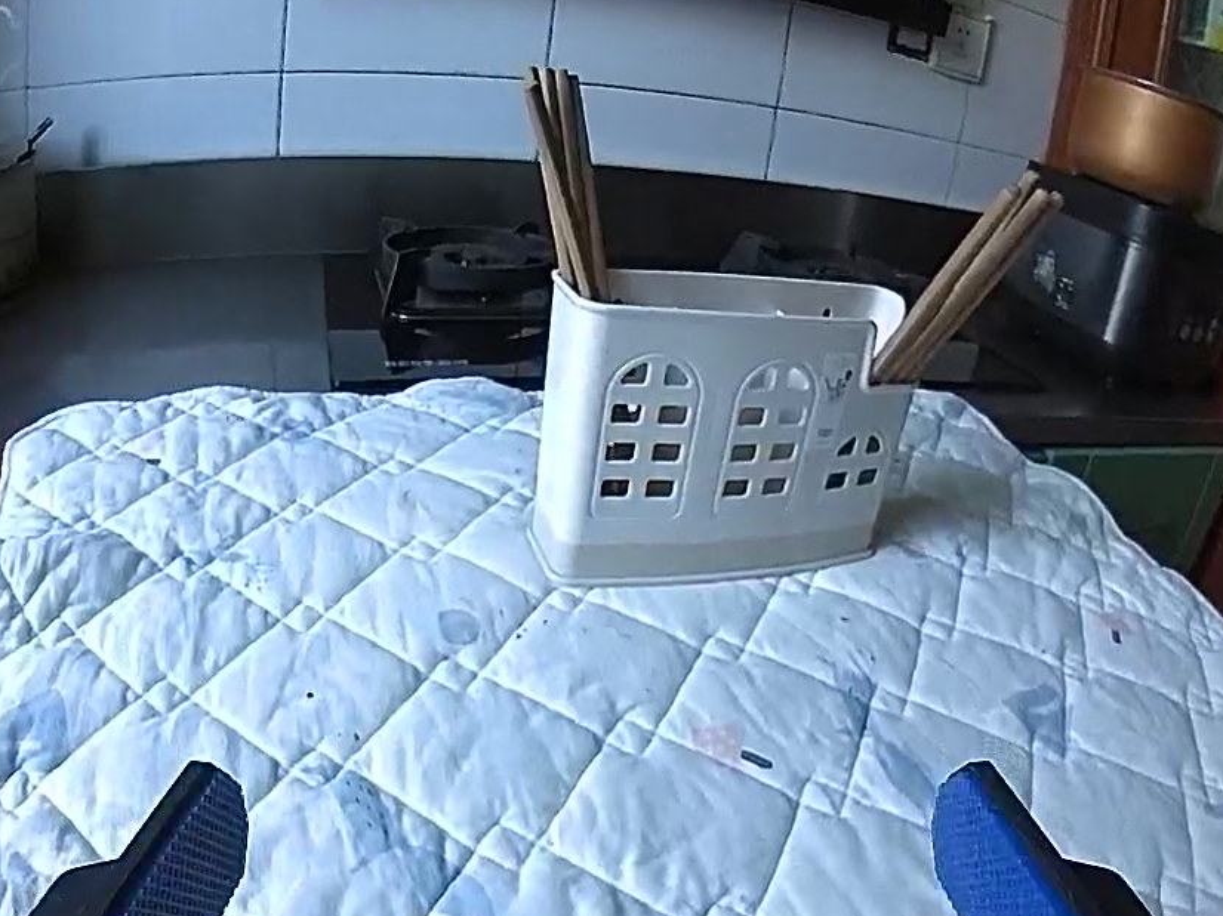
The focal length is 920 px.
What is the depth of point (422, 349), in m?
0.78
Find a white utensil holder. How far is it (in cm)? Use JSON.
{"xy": [714, 435], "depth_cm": 42.7}
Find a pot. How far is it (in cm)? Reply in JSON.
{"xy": [1142, 141], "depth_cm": 89.3}
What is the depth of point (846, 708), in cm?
38.8
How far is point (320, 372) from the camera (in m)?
0.72
